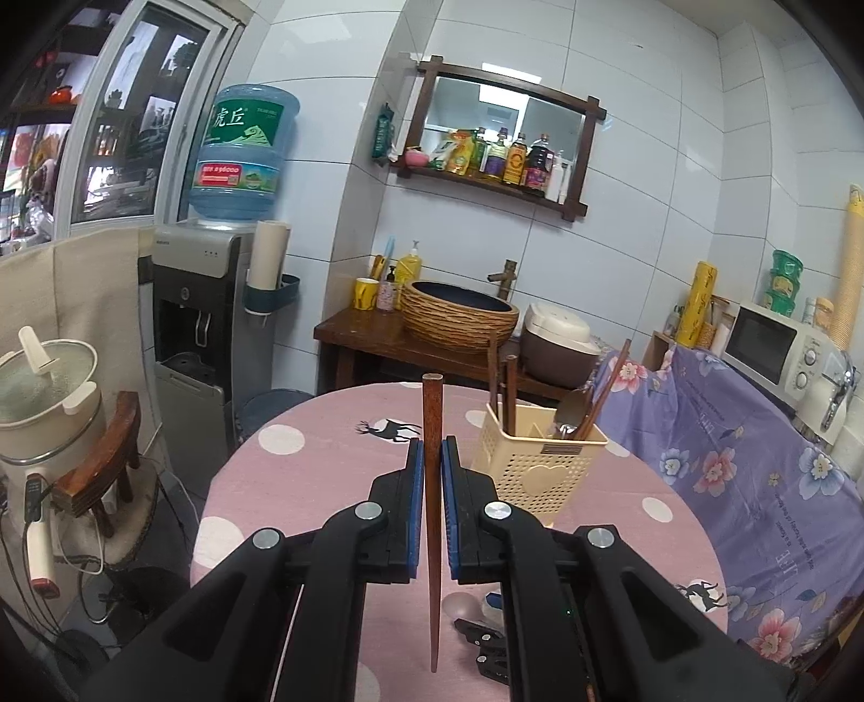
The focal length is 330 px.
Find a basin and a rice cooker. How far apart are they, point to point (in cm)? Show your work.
Basin: at (448, 315), depth ≈ 89.9 cm
Rice cooker: at (559, 352), depth ≈ 83.9 cm
Gap in the image plane ≈ 31.2 cm
Depth gap = 89.9 − 83.9 = 6.0 cm
Distance = √(gap in the image plane² + depth gap²) = √(31.2² + 6.0²) = 31.8 cm
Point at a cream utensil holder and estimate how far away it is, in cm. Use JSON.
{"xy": [535, 471], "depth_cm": 33.4}
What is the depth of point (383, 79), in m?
0.73
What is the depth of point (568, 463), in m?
0.34
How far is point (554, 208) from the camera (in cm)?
108.7
